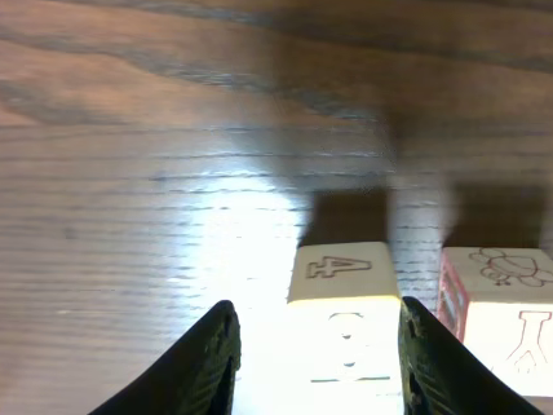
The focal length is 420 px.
[request] Does the cream block at column 344, row 278 sit sideways between the red-edged block at column 514, row 305 and the image's right edge?
[reply] no
[request] If the image is cropped to the columns between its left edge and the red-edged block at column 514, row 305's center, is the cream block at column 344, row 278's center inside the crop?
[reply] yes
